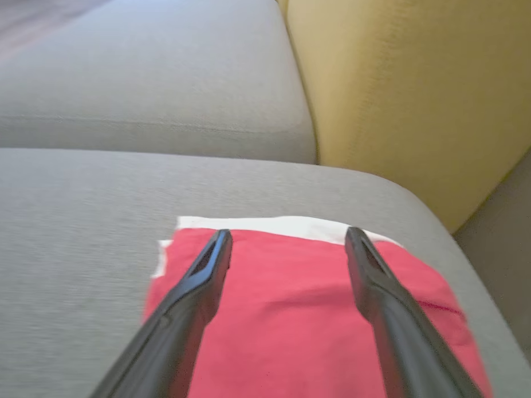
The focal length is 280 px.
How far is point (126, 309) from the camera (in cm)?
17.1
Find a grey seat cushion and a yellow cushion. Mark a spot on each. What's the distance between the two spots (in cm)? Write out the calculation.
Grey seat cushion: at (165, 76), depth ≈ 46.3 cm
Yellow cushion: at (445, 67), depth ≈ 31.9 cm
Difference in the image plane ≈ 38.7 cm
Depth difference = 46.3 − 31.9 = 14.4 cm
Distance = √(difference in the image plane² + depth difference²) = √(38.7² + 14.4²) = 41.3 cm
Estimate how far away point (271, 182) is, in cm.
29.5
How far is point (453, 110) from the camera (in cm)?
35.4
